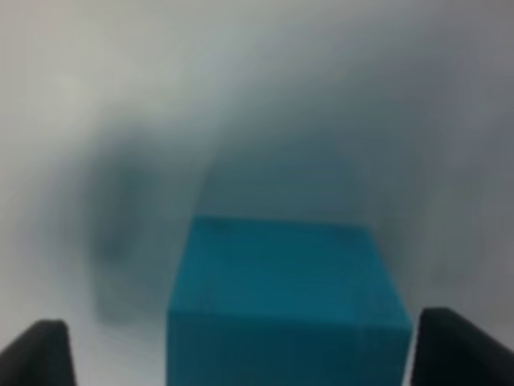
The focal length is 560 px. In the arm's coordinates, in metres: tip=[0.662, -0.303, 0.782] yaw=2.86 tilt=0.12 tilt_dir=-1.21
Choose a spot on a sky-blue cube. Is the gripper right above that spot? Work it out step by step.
Sky-blue cube: at (286, 316)
Going straight down, the gripper lands at: (230, 341)
Error right in the image ≈ 0.010 m
Error up in the image ≈ 0.017 m
Image right, in the arm's axes = (cos(yaw), sin(yaw)) = (cos(2.86), sin(2.86)) = (-0.961, 0.278)
Image up, in the arm's axes = (-sin(yaw), cos(yaw)) = (-0.278, -0.961)
Move = error right × image right + error up × image up = 0.010 × (-0.961, 0.278) + 0.017 × (-0.278, -0.961) = (-0.014, -0.014) m
Target = tip + move = (0.662, -0.303) + (-0.014, -0.014) = (0.648, -0.317) m
Length of the move = √((-0.014)² + (-0.014)²) = 0.01980 m
Lined up (within 0.02 m)? 0.01980 < 0.02, so yes
